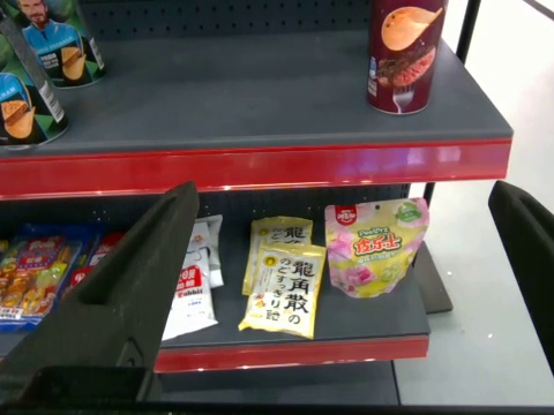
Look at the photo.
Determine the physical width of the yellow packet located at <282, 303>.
Roughly 12 centimeters
